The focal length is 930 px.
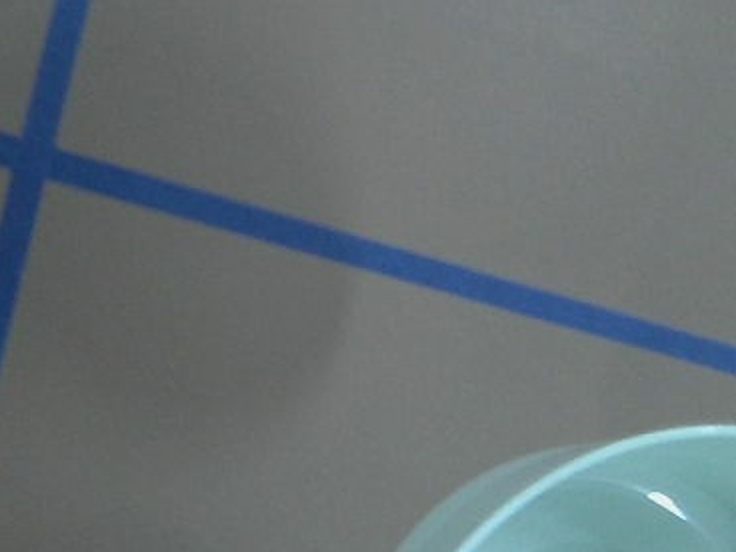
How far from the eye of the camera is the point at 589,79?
1.092 ft

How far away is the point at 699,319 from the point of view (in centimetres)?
34.5

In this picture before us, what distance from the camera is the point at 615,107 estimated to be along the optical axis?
0.336 m

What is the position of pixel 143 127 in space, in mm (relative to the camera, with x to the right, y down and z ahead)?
(-70, -46, 284)

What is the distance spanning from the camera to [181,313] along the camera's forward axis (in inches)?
11.30

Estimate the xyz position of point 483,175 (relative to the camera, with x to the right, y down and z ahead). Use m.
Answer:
(0.039, -0.034, 0.320)

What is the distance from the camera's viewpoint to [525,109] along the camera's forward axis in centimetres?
32.5

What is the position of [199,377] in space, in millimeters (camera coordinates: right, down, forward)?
(-53, 32, 289)

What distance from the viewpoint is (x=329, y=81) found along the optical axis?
11.93 inches

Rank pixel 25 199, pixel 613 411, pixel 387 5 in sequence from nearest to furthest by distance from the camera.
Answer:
pixel 25 199 → pixel 387 5 → pixel 613 411

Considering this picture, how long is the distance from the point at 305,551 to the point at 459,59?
0.171 metres

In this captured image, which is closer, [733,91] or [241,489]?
[241,489]

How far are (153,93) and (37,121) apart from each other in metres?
0.036

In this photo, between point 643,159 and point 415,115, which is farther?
point 643,159

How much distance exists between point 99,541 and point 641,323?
0.198 meters

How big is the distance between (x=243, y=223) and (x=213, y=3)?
0.229ft

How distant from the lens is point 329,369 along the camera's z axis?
302mm

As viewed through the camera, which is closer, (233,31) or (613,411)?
(233,31)

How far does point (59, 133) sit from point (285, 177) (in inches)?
2.81

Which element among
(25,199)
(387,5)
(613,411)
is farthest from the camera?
(613,411)

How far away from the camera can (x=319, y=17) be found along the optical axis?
30.2 cm

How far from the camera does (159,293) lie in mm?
285

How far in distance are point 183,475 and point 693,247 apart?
19.7 cm
